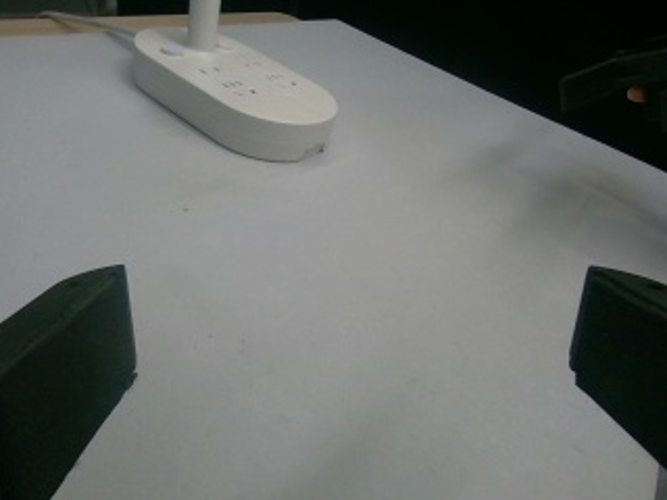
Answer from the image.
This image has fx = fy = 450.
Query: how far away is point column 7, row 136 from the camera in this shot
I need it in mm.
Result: about 251 millimeters
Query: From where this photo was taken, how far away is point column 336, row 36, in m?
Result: about 0.576 meters
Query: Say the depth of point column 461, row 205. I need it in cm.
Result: about 33.4 centimeters
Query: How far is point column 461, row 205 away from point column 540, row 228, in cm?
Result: about 6.2 centimeters
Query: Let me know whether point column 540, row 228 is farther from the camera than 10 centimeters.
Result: yes
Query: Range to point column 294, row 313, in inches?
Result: about 8.4 inches
